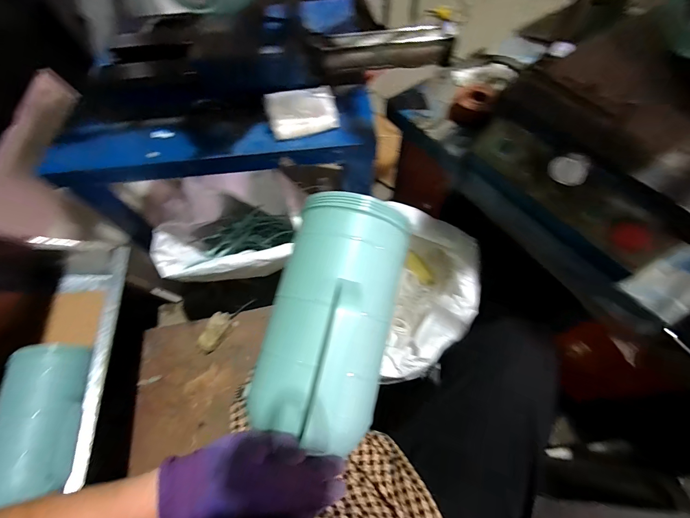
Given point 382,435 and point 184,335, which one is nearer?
point 382,435

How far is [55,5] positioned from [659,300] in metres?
1.61

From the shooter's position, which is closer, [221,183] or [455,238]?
[455,238]

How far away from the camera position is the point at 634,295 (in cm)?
50.6

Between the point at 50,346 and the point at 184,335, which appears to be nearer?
the point at 50,346

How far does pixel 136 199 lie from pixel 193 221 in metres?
0.41

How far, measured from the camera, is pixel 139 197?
3.547ft

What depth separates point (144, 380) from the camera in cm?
89.1

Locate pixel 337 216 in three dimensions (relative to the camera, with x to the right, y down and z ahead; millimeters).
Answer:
(-9, -53, 377)

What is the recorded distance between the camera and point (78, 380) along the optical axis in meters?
0.66

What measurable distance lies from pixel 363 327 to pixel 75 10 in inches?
53.09

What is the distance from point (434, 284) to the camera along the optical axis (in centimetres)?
71.3

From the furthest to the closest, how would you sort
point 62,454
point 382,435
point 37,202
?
point 37,202 → point 62,454 → point 382,435

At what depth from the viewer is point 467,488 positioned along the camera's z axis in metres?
0.40

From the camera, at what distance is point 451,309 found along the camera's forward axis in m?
0.62

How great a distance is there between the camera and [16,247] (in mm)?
768

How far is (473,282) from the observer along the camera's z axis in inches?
24.57

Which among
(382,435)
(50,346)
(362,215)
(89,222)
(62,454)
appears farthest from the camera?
(89,222)

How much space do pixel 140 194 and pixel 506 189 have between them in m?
1.16

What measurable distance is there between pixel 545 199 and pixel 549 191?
0.02 metres

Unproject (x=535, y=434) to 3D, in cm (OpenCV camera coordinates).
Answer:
(24.6, 22.6, 39.2)

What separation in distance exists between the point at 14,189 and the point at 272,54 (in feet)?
2.29

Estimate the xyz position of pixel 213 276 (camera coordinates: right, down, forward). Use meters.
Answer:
(-0.333, 0.045, 0.770)
